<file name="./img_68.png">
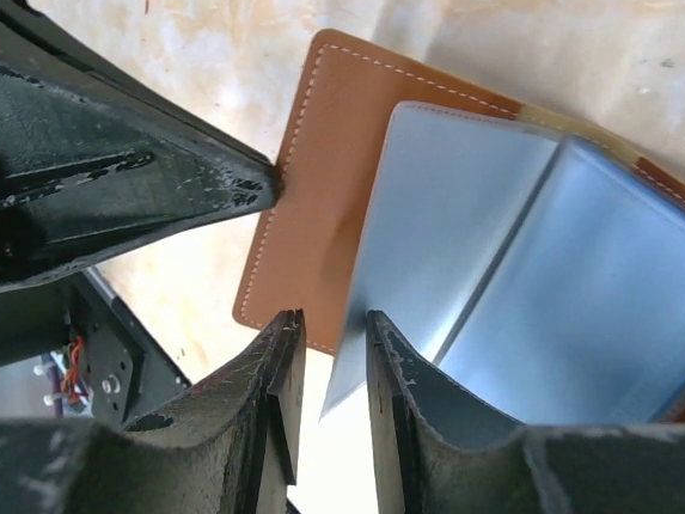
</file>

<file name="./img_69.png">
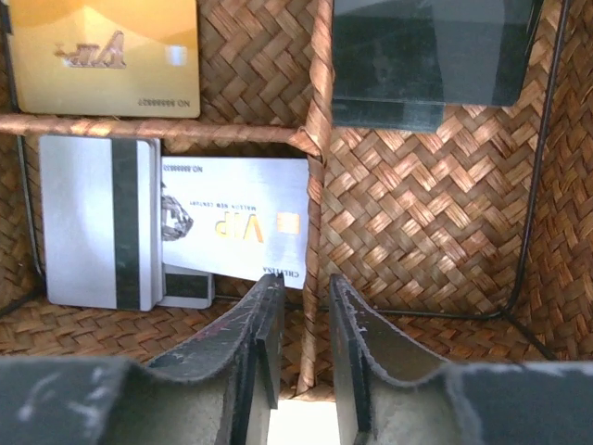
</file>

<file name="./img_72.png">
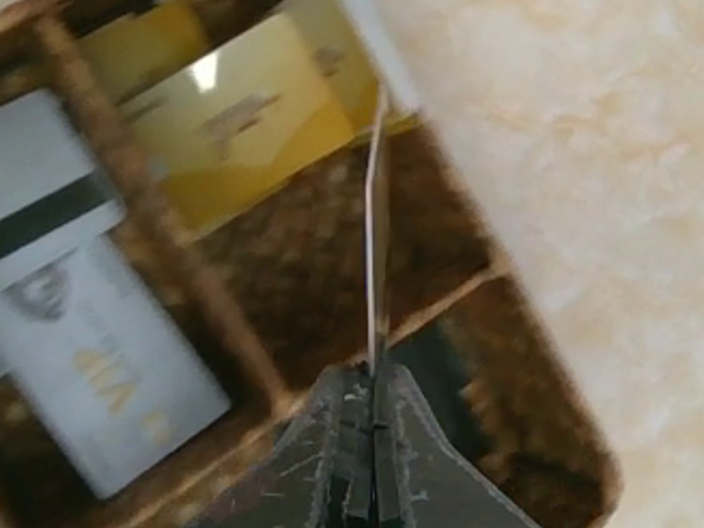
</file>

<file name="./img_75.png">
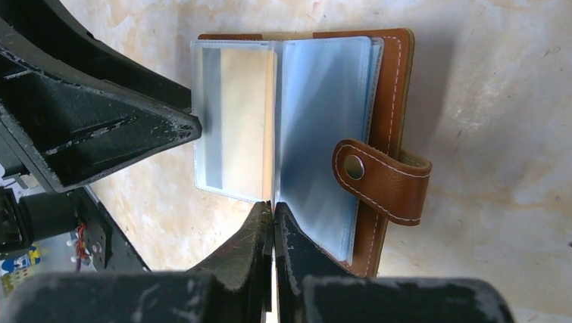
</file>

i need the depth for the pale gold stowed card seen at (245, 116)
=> 186 mm or so.
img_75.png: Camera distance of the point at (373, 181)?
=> I'd say 122 mm.
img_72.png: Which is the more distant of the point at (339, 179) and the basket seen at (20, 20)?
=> The point at (339, 179) is deeper.
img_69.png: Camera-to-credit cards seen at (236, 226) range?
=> It's about 188 mm away.
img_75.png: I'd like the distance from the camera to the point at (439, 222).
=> The depth is 142 mm.
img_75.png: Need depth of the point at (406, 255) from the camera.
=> I'd say 155 mm.
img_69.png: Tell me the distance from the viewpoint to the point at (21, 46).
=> Looks like 199 mm.
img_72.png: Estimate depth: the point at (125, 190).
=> It's roughly 343 mm from the lens.
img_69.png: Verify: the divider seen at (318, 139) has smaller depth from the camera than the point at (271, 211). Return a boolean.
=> true
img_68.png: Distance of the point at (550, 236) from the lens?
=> Depth: 125 mm.
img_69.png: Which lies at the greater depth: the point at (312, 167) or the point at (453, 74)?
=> The point at (453, 74), by depth.
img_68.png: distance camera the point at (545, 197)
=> The point at (545, 197) sits about 125 mm away.
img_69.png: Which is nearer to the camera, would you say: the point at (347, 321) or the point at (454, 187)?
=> The point at (347, 321), I think.
